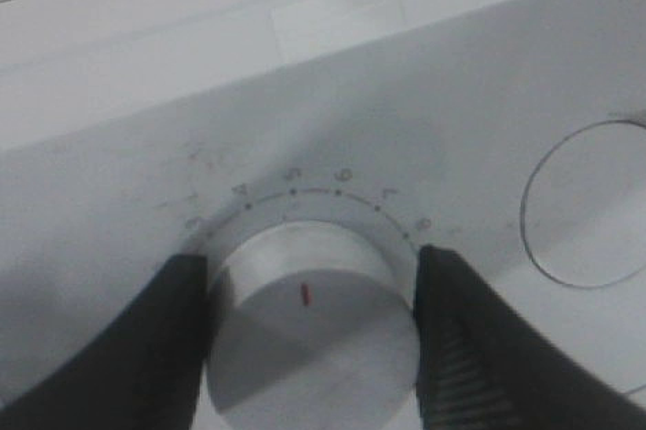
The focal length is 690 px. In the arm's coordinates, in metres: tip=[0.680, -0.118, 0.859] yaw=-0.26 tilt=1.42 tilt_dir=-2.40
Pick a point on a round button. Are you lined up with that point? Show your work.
Round button: at (601, 206)
Going straight down, the gripper lands at: (309, 303)
Error right in the image ≈ -0.002 m
Error up in the image ≈ -0.012 m (measured parallel to the ground, though from here the point appears above the landing spot)
Image right, in the arm's axes = (cos(yaw), sin(yaw)) = (cos(-0.26), sin(-0.26)) = (0.966, -0.257)
Image up, in the arm's axes = (-sin(yaw), cos(yaw)) = (0.257, 0.966)
Move = error right × image right + error up × image up = -0.002 × (0.966, -0.257) + (-0.012) × (0.257, 0.966) = (-0.005, -0.011) m
Target = tip + move = (0.680, -0.118) + (-0.005, -0.011) = (0.675, -0.129) m
Distance to move = √((-0.005)² + (-0.011)²) = 0.012 m
Lined up (within 0.02 m)? 0.012 < 0.02, so yes
